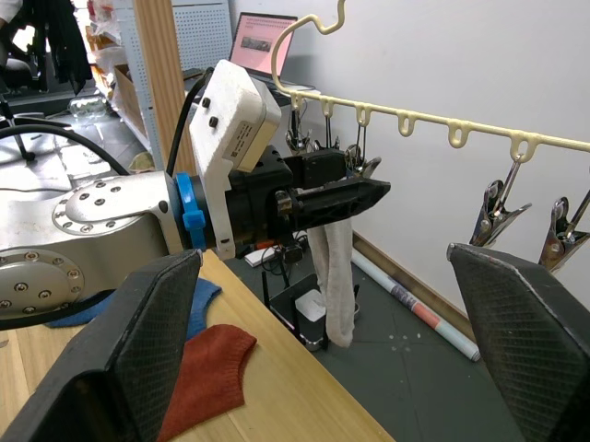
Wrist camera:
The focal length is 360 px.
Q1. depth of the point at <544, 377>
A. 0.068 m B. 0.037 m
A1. A

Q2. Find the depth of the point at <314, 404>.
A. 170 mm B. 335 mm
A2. B

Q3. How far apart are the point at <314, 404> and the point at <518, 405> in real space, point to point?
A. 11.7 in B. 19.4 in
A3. A

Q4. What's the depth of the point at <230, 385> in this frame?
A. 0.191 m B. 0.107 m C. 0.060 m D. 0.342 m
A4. D

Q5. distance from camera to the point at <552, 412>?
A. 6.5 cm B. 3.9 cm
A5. A

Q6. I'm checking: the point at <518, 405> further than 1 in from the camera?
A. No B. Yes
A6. B

